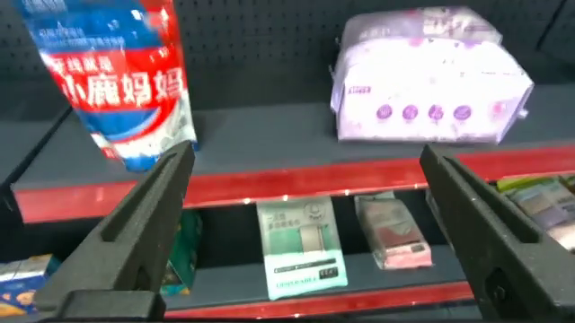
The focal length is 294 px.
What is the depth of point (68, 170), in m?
0.35
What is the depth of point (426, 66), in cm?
31.5
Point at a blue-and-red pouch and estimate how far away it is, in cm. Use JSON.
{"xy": [117, 85], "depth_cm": 30.4}
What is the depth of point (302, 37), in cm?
51.5
